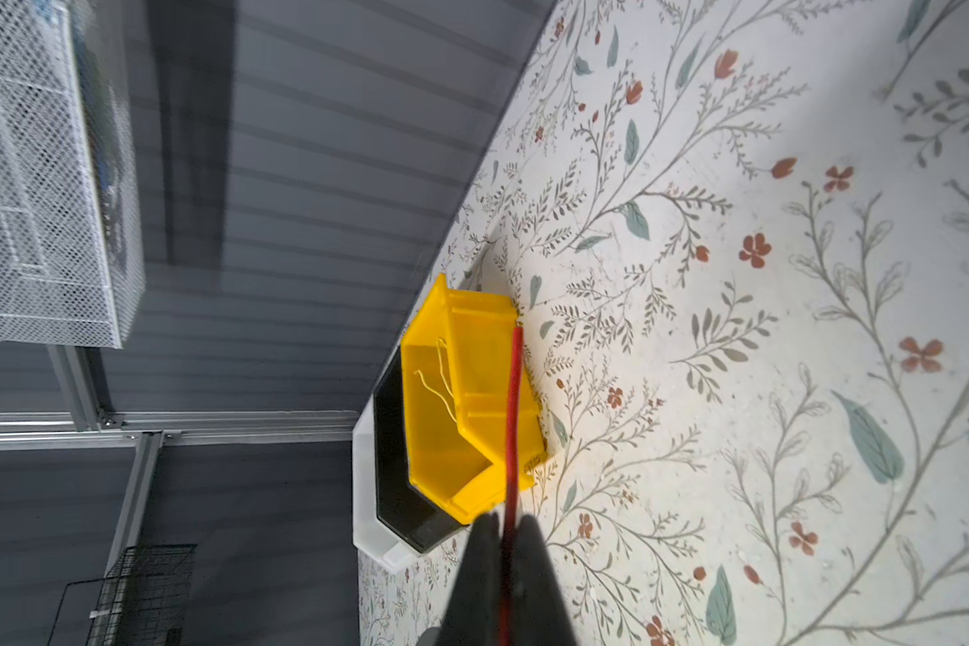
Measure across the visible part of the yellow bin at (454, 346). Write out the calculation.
Actual span ≈ 18.8 cm
Edge pixels: (446, 512), (461, 291)
Apparent span = √((461 - 446)² + (512 - 291)²) = 222 px
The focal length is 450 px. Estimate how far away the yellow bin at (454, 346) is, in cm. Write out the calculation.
Depth = focal length · actual span / apparent span = 450 · 18.8 / 222 = 38.1 cm
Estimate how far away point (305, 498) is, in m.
0.91
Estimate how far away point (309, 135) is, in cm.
51.9
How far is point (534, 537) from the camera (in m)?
0.08
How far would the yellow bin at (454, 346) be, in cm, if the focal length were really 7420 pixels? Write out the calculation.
Depth = focal length · actual span / apparent span = 7420 · 18.8 / 222 = 628.4 cm
